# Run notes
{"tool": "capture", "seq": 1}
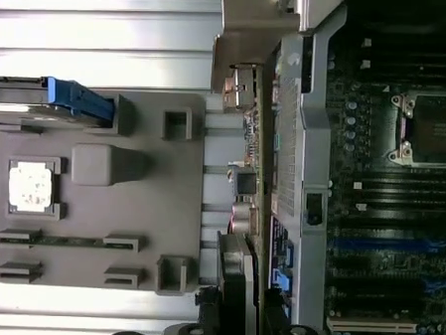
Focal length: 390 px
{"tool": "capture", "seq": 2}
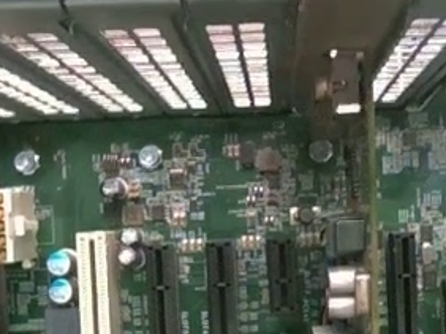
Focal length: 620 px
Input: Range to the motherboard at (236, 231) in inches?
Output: 8.6 inches
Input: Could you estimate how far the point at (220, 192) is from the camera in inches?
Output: 8.7 inches
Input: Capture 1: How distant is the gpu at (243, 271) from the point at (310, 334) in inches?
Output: 1.5 inches
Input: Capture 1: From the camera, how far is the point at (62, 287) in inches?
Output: 16.6 inches
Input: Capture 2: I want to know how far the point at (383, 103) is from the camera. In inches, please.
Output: 8.3 inches
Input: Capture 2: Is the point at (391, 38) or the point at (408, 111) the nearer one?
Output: The point at (391, 38)
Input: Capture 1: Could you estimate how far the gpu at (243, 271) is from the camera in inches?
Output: 5.6 inches
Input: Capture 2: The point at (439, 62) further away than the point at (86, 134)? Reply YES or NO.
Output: NO
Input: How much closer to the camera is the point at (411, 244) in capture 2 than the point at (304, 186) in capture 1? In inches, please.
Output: 1.5 inches
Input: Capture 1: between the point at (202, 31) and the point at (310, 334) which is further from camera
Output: The point at (202, 31)
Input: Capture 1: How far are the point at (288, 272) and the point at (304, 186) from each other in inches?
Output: 2.7 inches
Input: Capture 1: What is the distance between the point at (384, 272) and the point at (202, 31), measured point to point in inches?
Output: 12.3 inches
